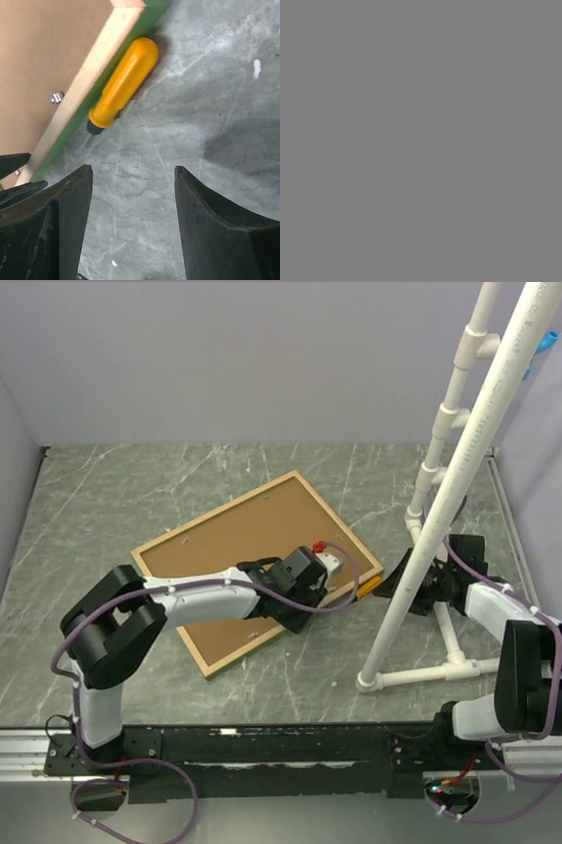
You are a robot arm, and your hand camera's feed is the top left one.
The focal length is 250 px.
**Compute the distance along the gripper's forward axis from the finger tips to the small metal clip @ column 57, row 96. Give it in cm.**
about 8cm

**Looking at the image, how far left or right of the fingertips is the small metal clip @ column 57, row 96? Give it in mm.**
left: 65mm

